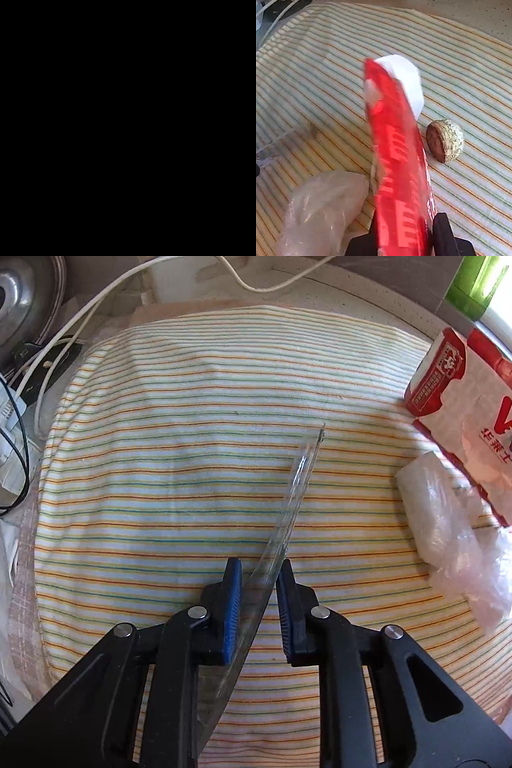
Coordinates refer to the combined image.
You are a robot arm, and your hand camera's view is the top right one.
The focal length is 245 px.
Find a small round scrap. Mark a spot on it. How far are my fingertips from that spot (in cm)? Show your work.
Where the fingertips would meet: at (409, 220), depth ≈ 12.9 cm
Small round scrap: at (445, 141), depth ≈ 17.4 cm
Forward = object depth - fingertip depth = 17.4 - 12.9 = 4.5 cm
Right of the fingertips ≈ 2.6 cm
Down from the fingertips ≈ -4.5 cm
Straight-line distance = √(forward² + right² + down²) = √(4.5² + 2.6² + (-4.5)²) = 6.9 cm
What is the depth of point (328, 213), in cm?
16.4
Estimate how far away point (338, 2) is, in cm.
31.3
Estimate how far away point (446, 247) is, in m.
0.09
